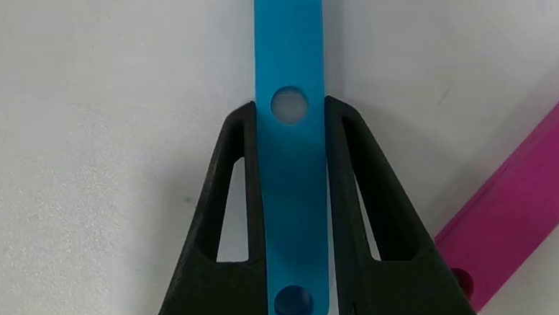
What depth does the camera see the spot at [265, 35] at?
About 5 inches.
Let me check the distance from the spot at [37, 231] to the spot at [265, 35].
About 3 inches.
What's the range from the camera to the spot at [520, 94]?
About 5 inches.
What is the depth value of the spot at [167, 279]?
About 5 inches.
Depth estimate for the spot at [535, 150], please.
About 5 inches.
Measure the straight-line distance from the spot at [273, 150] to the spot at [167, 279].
About 2 inches.
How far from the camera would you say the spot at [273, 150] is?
About 5 inches.
